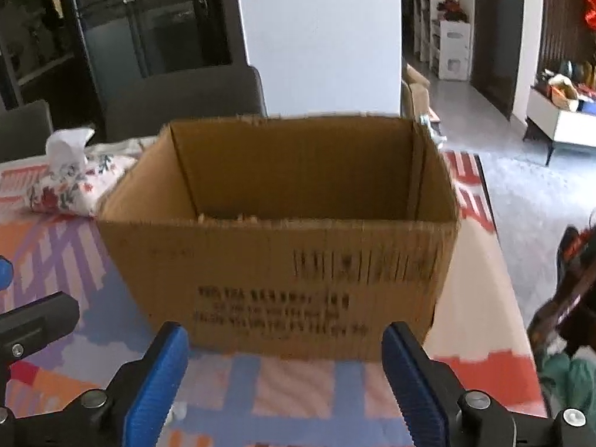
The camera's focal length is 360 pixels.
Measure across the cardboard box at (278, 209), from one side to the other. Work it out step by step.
Physical size: about 20.2 cm
Edge pixels: (278, 118), (278, 355)
Apparent size = 355 - 118 = 237 px
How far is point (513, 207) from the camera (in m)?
1.534
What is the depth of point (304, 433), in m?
0.241
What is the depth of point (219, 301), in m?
0.250
